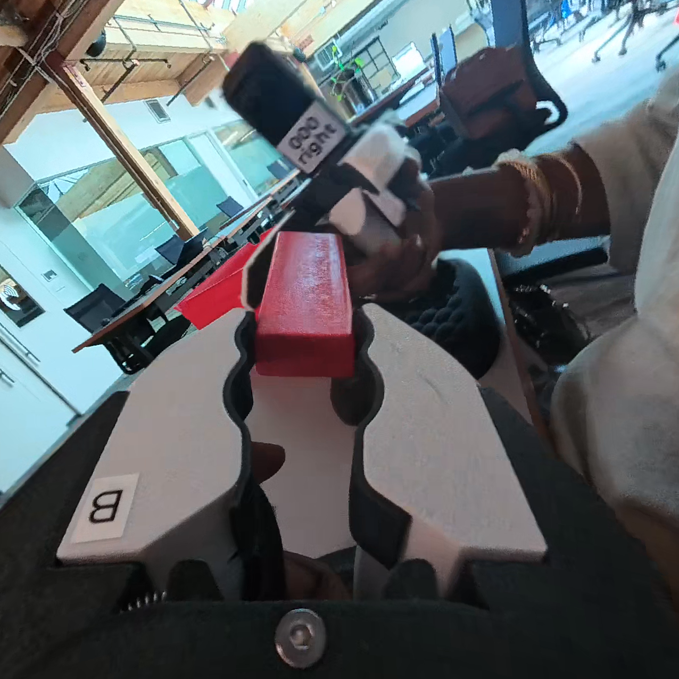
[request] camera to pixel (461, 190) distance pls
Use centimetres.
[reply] around 32.9 cm
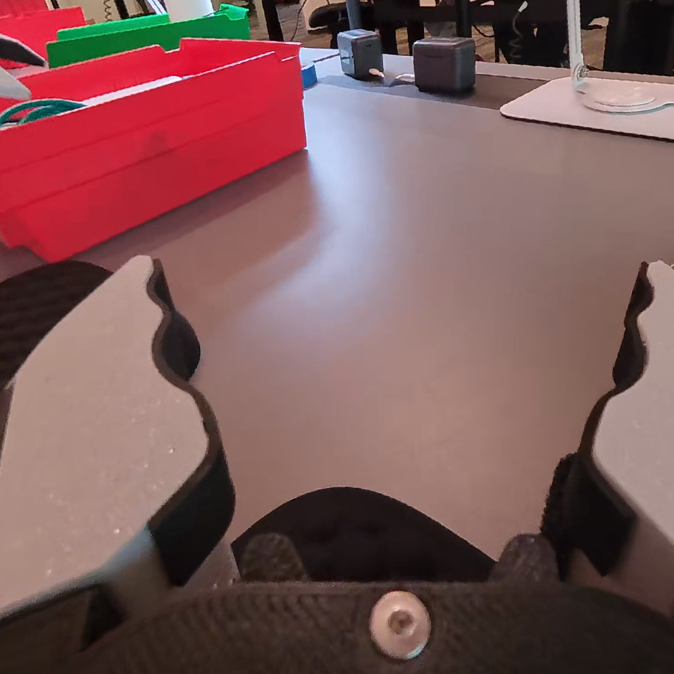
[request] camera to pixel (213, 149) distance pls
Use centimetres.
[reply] around 45.0 cm
